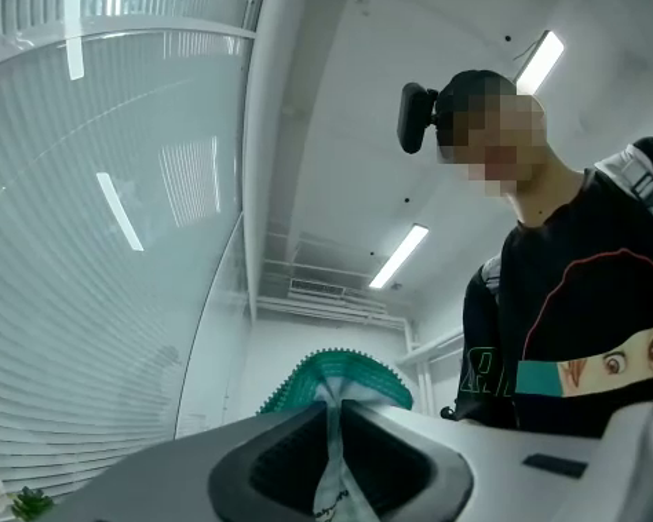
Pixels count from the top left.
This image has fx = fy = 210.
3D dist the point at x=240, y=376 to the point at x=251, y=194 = 2.3 metres
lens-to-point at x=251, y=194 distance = 1.6 metres
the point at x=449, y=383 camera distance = 2.9 metres
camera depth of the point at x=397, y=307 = 4.1 metres
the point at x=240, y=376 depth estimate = 2.4 metres
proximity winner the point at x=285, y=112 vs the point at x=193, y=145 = the point at x=193, y=145
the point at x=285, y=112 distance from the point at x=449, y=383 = 4.5 metres
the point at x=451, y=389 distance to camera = 2.8 metres
